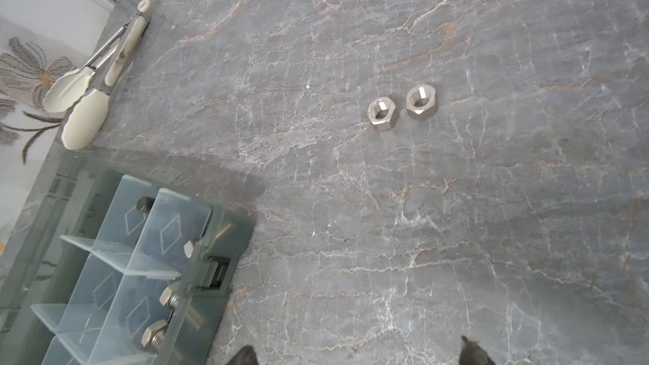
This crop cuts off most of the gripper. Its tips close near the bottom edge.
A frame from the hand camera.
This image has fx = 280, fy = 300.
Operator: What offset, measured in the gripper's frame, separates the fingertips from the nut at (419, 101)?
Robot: Right by 5.6cm, then up by 5.2cm, then forward by 18.2cm
